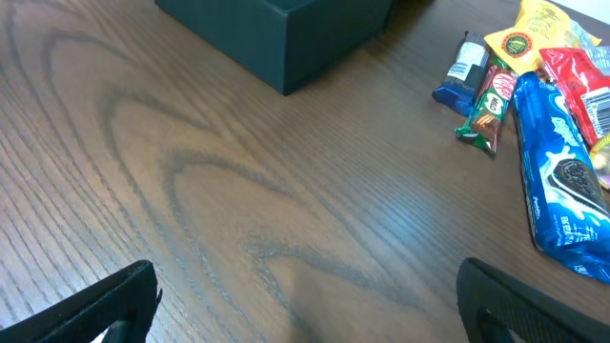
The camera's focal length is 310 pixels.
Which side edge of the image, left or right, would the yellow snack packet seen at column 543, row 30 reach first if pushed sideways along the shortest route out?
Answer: right
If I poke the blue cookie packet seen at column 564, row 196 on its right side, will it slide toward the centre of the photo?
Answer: yes
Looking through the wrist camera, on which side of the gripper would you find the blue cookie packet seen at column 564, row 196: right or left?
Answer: right
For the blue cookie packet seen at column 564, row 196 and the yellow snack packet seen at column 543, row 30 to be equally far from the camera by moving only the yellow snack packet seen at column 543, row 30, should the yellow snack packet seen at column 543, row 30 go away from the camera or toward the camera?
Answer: toward the camera
